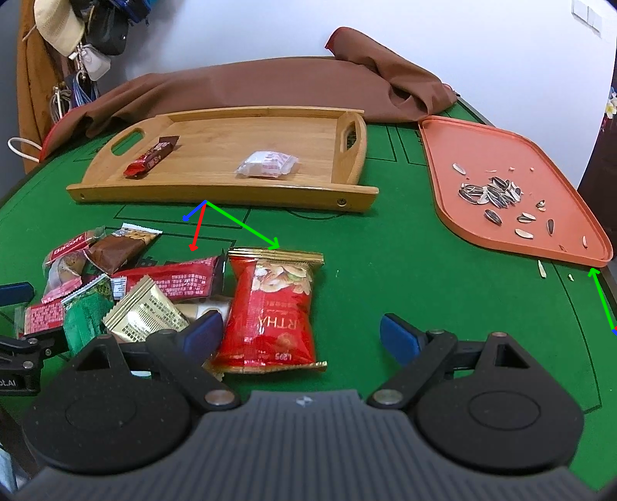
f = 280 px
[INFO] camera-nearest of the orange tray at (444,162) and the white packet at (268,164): The white packet.
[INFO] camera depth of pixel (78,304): 6.0 in.
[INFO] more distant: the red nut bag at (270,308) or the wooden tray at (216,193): The wooden tray.
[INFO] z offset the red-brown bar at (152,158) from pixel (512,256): 4.0 in.
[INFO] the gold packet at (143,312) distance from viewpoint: 5.6 in.
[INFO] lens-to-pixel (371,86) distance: 18.5 in.
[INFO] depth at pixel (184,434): 1.7 in.
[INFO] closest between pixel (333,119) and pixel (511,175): Pixel (511,175).
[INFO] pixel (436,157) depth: 13.9 in.
